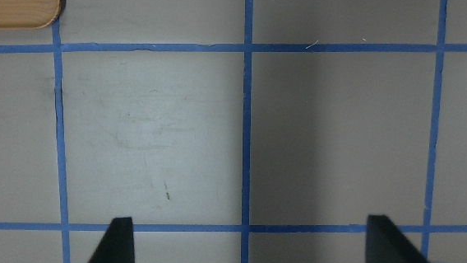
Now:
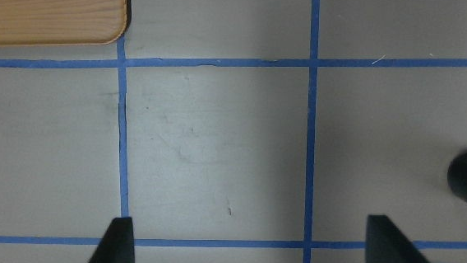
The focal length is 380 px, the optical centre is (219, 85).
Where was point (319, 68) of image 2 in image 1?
[253, 53]
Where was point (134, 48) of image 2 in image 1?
[69, 32]
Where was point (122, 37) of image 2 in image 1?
[56, 22]
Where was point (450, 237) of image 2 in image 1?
hidden
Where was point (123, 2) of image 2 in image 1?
out of view
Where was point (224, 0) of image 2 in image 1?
out of view
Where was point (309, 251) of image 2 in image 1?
[247, 234]
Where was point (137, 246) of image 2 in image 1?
[76, 231]
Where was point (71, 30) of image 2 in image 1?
[5, 15]
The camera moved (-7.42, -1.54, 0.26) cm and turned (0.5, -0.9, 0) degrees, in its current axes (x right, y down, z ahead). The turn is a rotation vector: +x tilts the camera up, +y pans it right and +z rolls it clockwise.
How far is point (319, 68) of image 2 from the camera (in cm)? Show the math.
Same point in image 1: (253, 53)
Lens distortion: small
Without the rotation = (253, 53) rotated by (-0.5, 0.9, 0) degrees = (259, 56)
Parallax in x = 259 - 319 = -60 px
Pixels from centre = 259 - 219 = 40 px
Depth = (focal length * move right - pixels from centre * move ahead) / parallax = (380 * (-7.42) - 40 * 0.26) / (-60) = (-2819.6 - 10.4) / (-60) = -2830 / (-60) = 47.2 cm
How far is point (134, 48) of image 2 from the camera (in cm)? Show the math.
Same point in image 1: (69, 32)
Lens distortion: small
Without the rotation = (69, 32) rotated by (-0.5, 0.9, 0) degrees = (76, 36)
Parallax in x = 76 - 134 = -58 px
Pixels from centre = 76 - 219 = -143 px
Depth = (focal length * move right - pixels from centre * move ahead) / parallax = (380 * (-7.42) - (-143) * 0.26) / (-58) = (-2819.6 - (-37.18)) / (-58) = -2782.42 / (-58) = 48.0 cm
